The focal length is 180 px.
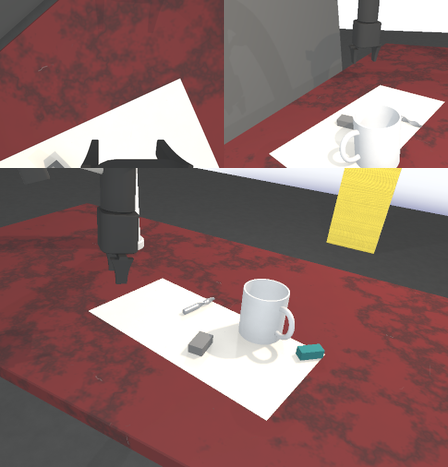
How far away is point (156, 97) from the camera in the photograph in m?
0.275

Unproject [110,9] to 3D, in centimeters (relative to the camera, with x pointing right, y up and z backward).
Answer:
(-0.2, 10.2, -25.3)

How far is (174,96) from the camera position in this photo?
27.4 cm

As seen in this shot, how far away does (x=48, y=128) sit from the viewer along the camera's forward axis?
0.944 feet

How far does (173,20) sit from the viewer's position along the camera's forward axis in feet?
0.837

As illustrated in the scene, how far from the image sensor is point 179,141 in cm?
28.8

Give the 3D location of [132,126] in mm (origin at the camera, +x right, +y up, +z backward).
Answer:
(31, -65, -284)

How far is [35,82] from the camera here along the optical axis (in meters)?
0.274

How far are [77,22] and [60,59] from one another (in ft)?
0.192

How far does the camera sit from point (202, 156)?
292 mm

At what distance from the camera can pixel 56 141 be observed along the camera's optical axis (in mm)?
291

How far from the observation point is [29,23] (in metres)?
0.927

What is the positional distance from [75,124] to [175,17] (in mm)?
212

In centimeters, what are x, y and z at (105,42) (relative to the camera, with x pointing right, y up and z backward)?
(-0.9, 5.9, -26.1)
